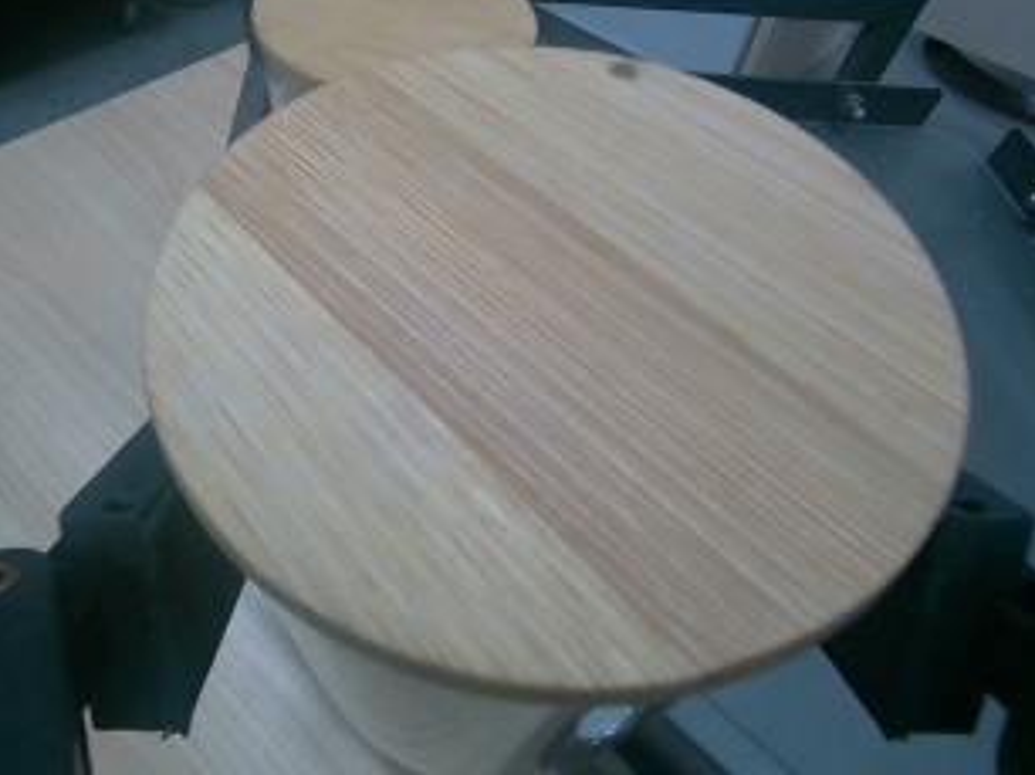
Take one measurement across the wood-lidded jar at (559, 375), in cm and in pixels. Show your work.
Actual span ~ 7.1 cm
Opposite edges: (147, 351), (968, 399)
Apparent span = sqrt((968 - 147)**2 + (399 - 351)**2) = 822 px
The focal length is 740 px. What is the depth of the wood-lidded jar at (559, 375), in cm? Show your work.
Depth = focal length * actual span / apparent span = 740 * 7.1 / 822 = 6.4 cm
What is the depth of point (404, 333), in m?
0.066
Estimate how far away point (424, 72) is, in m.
0.086
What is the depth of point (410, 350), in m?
0.065
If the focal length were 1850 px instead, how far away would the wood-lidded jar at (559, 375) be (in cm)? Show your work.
Depth = focal length * actual span / apparent span = 1850 * 7.1 / 822 = 16.0 cm
